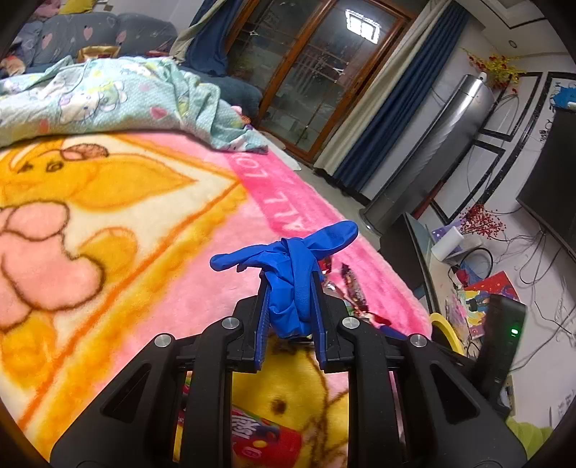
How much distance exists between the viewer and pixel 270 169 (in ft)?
1.343

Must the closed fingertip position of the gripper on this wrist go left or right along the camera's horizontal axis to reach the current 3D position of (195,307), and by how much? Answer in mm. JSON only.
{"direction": "left", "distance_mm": 72}

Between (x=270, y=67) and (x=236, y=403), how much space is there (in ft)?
8.835

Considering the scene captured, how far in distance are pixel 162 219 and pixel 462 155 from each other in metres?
2.255

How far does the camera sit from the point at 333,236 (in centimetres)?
13.7

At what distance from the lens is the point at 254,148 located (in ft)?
1.388

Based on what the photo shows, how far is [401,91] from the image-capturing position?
151.0cm

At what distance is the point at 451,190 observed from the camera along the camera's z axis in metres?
1.520

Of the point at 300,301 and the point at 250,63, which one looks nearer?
the point at 300,301

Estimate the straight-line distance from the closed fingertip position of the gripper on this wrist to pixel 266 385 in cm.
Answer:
8.4

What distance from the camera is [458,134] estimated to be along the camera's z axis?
1.326 metres

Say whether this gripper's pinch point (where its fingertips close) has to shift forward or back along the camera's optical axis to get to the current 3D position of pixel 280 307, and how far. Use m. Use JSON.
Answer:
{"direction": "back", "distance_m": 0.030}

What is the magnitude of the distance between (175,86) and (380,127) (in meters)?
1.879

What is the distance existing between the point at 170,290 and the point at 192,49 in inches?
97.20

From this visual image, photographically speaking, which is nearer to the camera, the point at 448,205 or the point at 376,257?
the point at 376,257

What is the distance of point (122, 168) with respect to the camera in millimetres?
214

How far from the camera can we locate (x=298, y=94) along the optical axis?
2.133 meters

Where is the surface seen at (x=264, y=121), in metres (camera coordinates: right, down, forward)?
(-0.273, -1.265, 2.391)

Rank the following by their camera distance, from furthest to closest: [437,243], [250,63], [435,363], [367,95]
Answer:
1. [250,63]
2. [367,95]
3. [437,243]
4. [435,363]

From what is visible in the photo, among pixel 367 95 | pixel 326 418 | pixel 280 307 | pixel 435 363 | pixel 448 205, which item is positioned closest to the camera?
pixel 435 363

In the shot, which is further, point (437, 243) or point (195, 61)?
point (195, 61)

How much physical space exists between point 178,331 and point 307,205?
0.945 ft

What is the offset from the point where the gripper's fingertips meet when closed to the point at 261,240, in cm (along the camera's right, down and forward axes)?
(-2.9, -2.2, 12.5)

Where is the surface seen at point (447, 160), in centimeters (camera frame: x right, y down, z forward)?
(138.3, -59.6, 148.9)

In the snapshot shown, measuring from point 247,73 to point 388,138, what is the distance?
172.9 centimetres

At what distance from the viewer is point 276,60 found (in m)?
1.930

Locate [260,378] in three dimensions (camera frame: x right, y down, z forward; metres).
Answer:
(-0.020, 0.112, 0.139)
